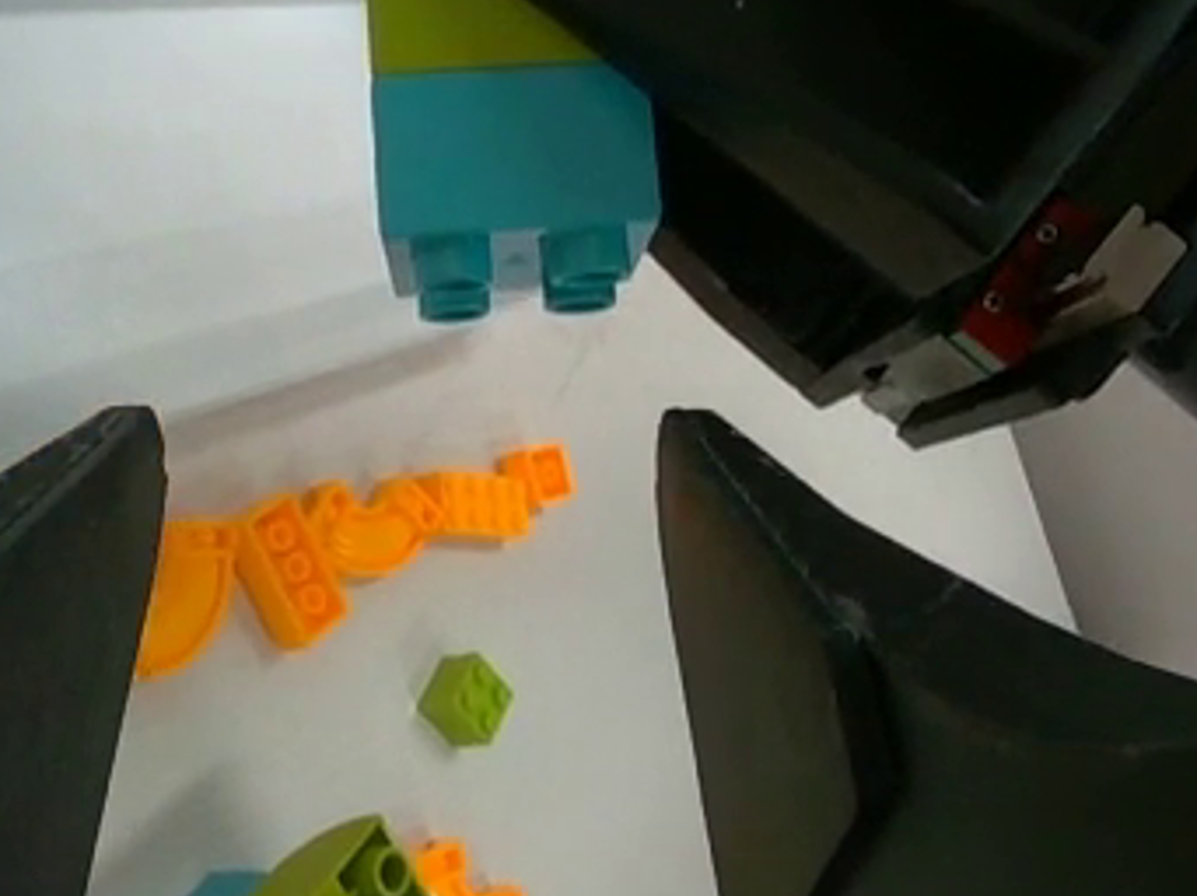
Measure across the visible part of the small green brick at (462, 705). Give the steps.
True span ≈ 2.1 cm
Edges: (438, 734), (494, 667)
Span in pixels = √((494 - 438)² + (734 - 667)²) = 87 px
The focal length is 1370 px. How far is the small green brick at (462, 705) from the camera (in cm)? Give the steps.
Depth = focal length · true span / span in pixels = 1370 · 2.1 / 87 = 33.1 cm
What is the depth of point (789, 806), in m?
0.091
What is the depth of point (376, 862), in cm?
25.7
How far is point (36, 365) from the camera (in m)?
0.279
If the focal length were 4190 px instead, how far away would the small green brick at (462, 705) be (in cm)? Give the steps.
Depth = focal length · true span / span in pixels = 4190 · 2.1 / 87 = 101.1 cm
